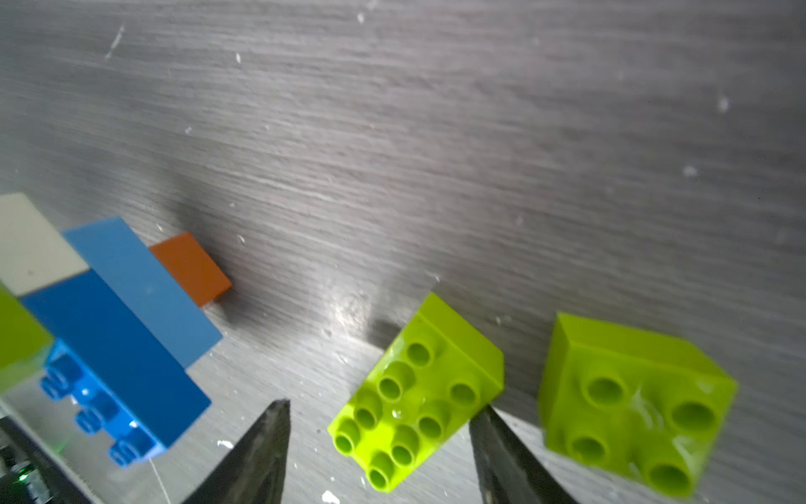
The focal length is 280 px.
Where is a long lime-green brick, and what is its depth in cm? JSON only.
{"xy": [419, 401], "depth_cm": 9.1}
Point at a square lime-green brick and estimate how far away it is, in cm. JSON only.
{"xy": [632, 405], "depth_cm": 6.9}
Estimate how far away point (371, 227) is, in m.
0.106
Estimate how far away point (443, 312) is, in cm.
9.5
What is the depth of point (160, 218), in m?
0.151
